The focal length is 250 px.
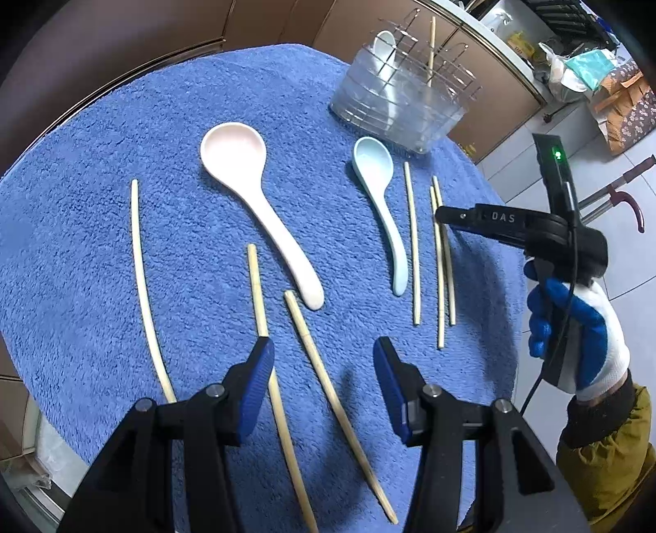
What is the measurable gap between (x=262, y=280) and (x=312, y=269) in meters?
0.03

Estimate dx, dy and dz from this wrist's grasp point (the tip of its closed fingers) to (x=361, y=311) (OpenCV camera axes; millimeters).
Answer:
(26, -11, 38)

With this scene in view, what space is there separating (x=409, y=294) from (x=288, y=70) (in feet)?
1.09

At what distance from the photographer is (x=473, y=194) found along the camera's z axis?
324 millimetres

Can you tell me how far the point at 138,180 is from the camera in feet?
0.43

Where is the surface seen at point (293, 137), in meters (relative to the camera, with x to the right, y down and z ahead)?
(-0.028, -0.128, 0.206)

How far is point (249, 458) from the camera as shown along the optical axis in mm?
106

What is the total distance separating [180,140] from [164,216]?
76mm

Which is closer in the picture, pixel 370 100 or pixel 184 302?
pixel 184 302

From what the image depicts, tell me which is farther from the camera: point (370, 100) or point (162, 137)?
point (370, 100)

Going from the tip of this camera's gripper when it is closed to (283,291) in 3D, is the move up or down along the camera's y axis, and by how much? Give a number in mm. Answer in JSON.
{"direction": "up", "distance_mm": 25}

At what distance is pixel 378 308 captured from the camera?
17.4 centimetres

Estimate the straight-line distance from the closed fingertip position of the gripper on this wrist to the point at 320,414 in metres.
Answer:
0.05

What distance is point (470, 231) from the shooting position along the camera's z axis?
21.7cm

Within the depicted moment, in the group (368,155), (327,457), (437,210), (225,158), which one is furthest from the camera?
(437,210)

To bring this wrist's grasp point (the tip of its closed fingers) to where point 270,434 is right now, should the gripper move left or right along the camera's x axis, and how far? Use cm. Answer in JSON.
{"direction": "left", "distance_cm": 2.9}

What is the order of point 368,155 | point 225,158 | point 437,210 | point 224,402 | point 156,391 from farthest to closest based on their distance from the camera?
point 437,210 → point 368,155 → point 225,158 → point 156,391 → point 224,402

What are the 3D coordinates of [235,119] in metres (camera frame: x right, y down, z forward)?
(-0.081, -0.144, 0.188)

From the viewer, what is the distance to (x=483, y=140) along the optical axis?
2.658 feet

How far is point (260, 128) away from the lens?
19.5 cm

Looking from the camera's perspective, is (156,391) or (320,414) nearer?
(156,391)

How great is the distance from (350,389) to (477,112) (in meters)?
1.11

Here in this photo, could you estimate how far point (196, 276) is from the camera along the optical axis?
0.427ft

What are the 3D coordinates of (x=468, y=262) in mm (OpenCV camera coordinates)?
(161, -15, 247)

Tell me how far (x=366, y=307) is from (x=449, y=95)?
0.24 metres

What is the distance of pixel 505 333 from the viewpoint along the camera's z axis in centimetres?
24.0

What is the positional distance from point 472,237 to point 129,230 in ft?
1.12
